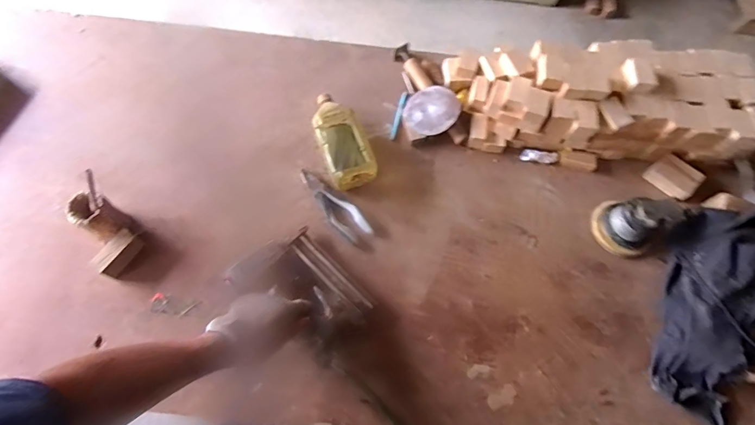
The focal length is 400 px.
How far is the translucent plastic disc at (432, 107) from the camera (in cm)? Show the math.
Opposite edges: (403, 110), (461, 110)
Real span parallel to the image plane ≈ 12.5 cm
Span in pixels = 461 - 403 = 58 px
Depth = focal length · real span / span in pixels = 400 · 12.5 / 58 = 86.2 cm
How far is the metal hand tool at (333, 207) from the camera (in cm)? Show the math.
Opposite edges: (301, 169), (369, 236)
Real span parallel to the image plane ≈ 19.1 cm
Span in pixels = √((369 - 301)² + (236 - 169)²) = 95 px
Depth = focal length · real span / span in pixels = 400 · 19.1 / 95 = 80.4 cm
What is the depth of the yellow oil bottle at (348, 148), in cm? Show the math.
Opposite edges: (326, 93), (359, 187)
Real span parallel to the image plane ≈ 20.3 cm
Span in pixels = √((359 - 326)² + (187 - 93)²) = 100 px
Depth = focal length · real span / span in pixels = 400 · 20.3 / 100 = 81.2 cm
